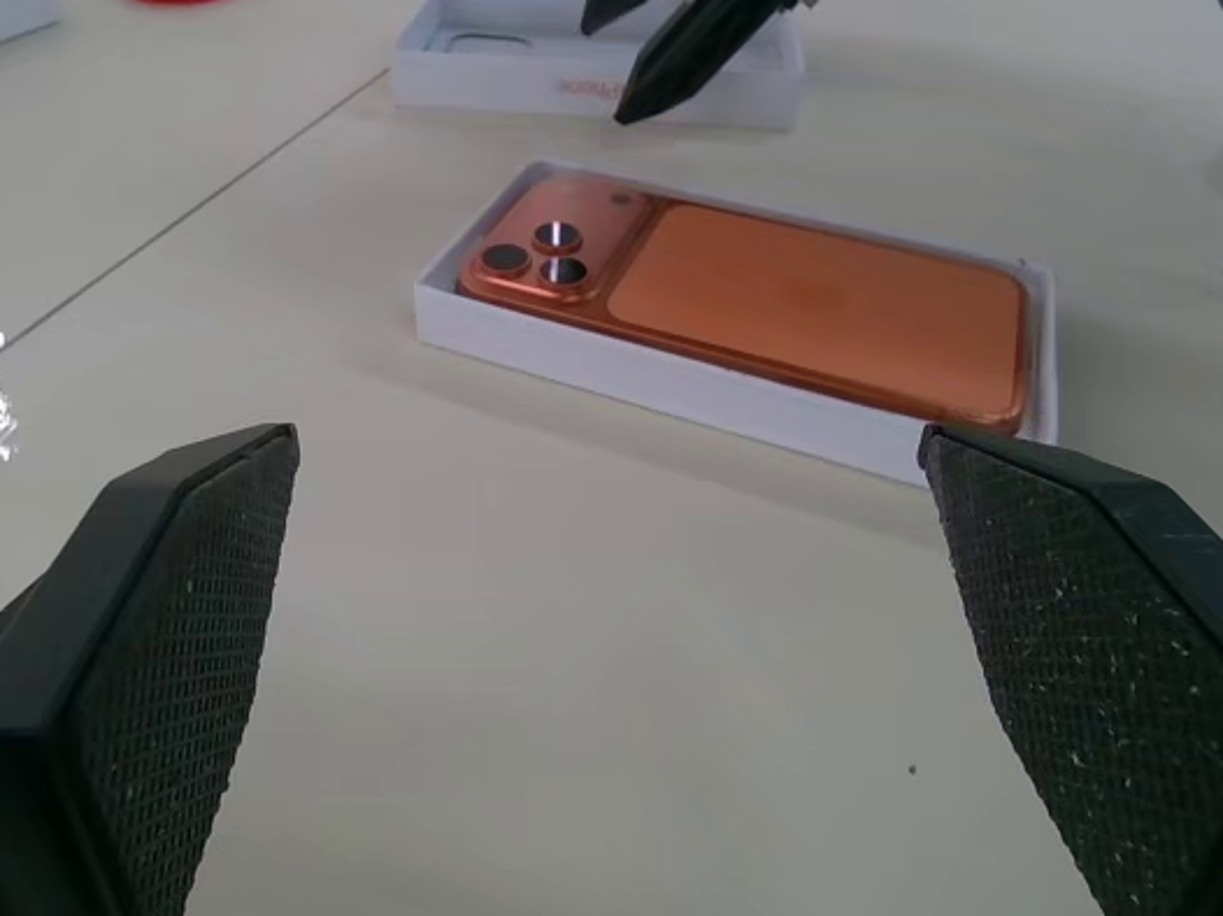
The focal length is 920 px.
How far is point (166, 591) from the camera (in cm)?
6.9
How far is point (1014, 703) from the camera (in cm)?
8.4
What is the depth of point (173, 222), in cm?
34.6
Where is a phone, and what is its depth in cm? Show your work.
Pixel: (900, 328)
Endpoints: (483, 233), (1029, 359)
Size in pixels = √((1029 − 483)² + (359 − 233)²) = 560 px
Actual size ≈ 16.4 cm
Distance from the camera = focal length × actual size / size in pixels = 920 × 16.4 / 560 = 26.9 cm
